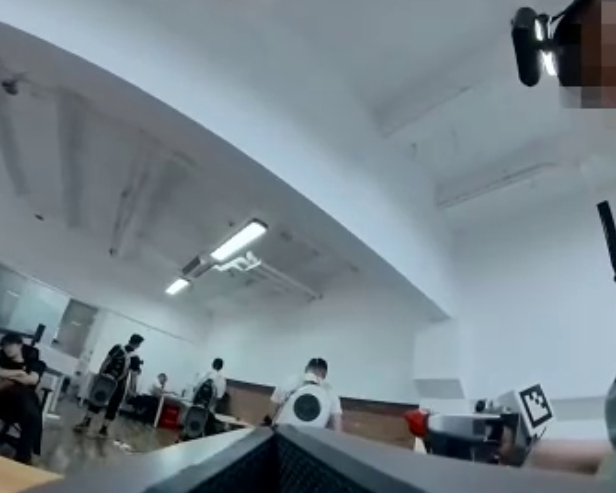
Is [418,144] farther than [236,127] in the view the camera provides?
Yes

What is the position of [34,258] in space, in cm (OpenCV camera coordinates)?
(-586.2, 6.3, 430.8)

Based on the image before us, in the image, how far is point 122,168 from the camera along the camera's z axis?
3.388 m

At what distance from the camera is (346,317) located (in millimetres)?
3468

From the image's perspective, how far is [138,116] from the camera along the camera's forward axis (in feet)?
3.413

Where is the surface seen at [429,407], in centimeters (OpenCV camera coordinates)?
(107.5, 133.0, 206.6)

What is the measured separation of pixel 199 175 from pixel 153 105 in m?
2.354

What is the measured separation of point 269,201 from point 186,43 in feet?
3.076

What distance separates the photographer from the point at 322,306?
388.7 cm

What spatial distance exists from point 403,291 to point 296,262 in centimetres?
230.7

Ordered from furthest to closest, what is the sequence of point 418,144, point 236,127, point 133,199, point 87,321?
1. point 87,321
2. point 133,199
3. point 418,144
4. point 236,127

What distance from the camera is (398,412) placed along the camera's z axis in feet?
7.675

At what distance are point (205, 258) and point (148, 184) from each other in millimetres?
1299

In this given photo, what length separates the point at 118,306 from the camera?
5.144 meters

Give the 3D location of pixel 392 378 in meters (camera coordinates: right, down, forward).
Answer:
(0.883, 1.299, 2.582)

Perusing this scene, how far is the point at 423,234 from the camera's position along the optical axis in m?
2.230

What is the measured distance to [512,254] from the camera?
2266mm

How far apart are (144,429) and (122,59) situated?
18.608ft

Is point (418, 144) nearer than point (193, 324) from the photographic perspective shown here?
Yes

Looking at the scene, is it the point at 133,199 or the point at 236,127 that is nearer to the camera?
the point at 236,127

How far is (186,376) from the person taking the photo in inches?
216.08

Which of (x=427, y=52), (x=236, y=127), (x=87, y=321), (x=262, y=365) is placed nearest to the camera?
(x=236, y=127)

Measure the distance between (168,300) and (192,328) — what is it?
2.863 feet
